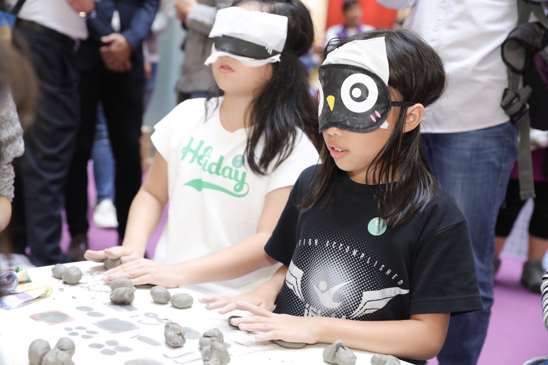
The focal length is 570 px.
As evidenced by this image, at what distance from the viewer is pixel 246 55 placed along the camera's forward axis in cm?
168

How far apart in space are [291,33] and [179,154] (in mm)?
512

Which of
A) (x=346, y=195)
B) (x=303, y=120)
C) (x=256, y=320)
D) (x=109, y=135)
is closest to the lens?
(x=256, y=320)

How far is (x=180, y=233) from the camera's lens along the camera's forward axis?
175 centimetres

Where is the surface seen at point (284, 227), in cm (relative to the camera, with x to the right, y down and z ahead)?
(3, 11, 142)

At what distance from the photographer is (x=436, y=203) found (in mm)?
1199

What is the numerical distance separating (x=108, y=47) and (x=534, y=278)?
2.67 metres

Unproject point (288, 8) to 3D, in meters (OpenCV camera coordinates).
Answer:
(0.04, -0.53, 1.75)

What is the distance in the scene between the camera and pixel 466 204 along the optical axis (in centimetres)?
184

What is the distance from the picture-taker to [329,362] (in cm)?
101

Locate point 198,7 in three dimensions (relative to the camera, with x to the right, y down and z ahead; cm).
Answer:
(-33, -77, 251)

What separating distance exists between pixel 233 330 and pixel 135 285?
33 cm

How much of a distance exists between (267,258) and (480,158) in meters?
0.78

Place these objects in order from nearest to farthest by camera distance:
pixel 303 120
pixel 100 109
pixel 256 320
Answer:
pixel 256 320 < pixel 303 120 < pixel 100 109

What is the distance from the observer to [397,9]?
1.97 metres

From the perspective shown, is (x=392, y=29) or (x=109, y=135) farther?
(x=109, y=135)

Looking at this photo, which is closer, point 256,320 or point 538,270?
point 256,320

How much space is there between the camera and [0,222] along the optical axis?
1354 mm

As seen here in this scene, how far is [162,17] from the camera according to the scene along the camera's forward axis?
333cm

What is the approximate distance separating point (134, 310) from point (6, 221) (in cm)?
45

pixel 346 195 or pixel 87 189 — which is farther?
pixel 87 189

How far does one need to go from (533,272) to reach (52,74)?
111 inches

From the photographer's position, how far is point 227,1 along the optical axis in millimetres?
2518
